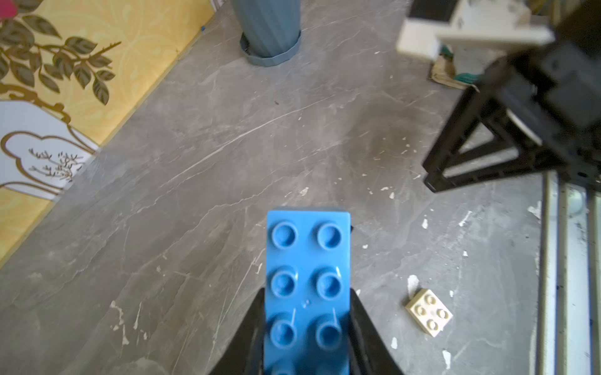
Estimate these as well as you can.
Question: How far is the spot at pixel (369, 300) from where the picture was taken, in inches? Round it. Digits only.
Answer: 10

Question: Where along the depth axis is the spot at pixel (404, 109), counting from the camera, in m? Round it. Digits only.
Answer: 0.36

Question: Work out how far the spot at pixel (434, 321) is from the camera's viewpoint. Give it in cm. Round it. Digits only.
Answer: 22

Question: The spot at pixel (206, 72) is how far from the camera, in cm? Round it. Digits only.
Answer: 46

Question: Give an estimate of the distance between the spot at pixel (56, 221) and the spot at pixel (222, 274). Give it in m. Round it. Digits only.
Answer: 0.32

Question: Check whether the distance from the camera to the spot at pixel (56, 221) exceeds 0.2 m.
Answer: yes

